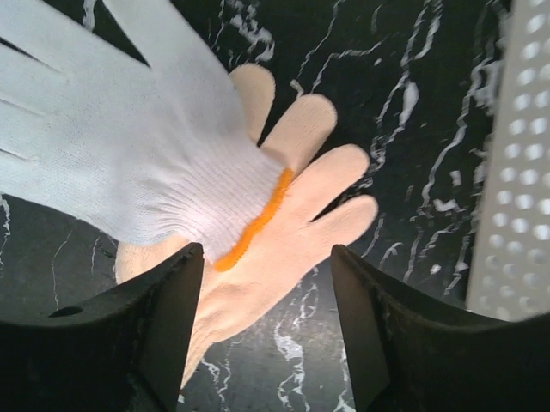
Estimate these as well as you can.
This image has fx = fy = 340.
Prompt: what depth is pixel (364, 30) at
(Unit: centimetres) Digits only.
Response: 20.8

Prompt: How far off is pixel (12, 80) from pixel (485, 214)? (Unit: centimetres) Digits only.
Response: 31.0

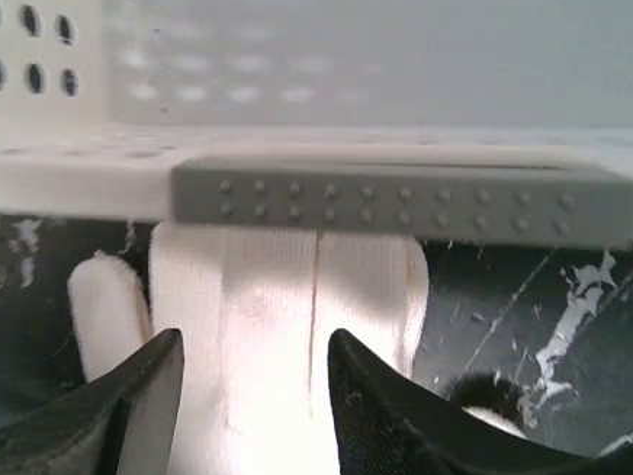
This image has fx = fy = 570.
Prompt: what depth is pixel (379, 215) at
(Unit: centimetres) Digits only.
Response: 10.0

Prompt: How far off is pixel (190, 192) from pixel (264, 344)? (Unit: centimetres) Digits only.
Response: 9.1

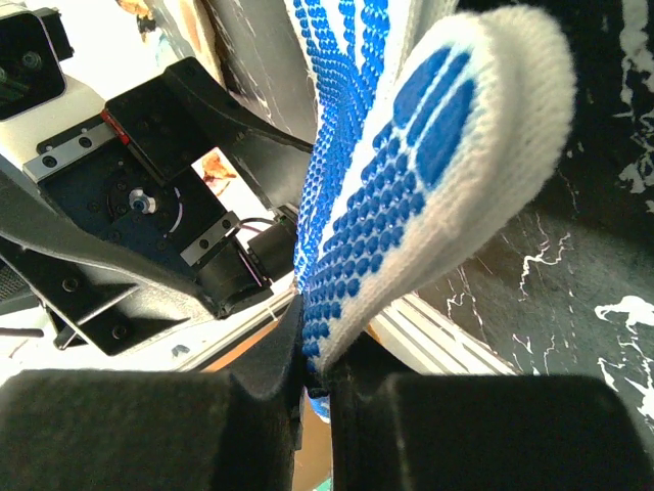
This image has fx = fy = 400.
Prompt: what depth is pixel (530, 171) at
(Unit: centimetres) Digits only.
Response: 4.9

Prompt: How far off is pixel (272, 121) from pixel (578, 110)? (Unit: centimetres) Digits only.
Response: 27.1

